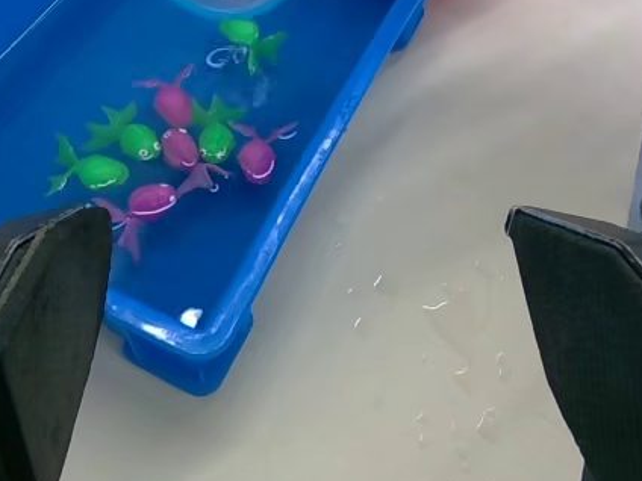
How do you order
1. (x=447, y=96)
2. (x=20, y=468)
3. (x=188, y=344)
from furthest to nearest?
1. (x=447, y=96)
2. (x=188, y=344)
3. (x=20, y=468)

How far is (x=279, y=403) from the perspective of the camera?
0.276m

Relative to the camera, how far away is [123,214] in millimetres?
275

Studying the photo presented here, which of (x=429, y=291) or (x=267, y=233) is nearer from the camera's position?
(x=267, y=233)

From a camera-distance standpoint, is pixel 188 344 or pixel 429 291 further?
pixel 429 291

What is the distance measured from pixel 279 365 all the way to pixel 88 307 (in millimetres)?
206

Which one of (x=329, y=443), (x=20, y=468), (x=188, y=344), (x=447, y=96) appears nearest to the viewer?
(x=20, y=468)

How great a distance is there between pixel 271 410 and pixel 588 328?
0.696 ft

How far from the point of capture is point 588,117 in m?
0.421

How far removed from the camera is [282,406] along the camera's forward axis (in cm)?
27.5

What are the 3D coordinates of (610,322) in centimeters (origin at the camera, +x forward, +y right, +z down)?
(7.6, 3.6, 1.0)

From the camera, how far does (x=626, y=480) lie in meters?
0.073

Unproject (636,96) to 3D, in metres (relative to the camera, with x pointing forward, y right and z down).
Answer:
(0.444, 0.225, -0.103)

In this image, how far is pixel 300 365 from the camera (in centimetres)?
28.7

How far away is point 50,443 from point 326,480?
216 mm

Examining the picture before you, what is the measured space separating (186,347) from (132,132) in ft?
0.442

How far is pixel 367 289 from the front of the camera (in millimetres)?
313

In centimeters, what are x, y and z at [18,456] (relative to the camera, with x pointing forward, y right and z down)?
(6.2, -3.3, 2.4)

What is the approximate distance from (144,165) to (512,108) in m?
0.249

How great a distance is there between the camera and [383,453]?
0.276 m

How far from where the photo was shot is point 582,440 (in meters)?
0.082

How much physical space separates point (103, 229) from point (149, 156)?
0.207 metres

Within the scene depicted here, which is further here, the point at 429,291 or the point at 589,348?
the point at 429,291
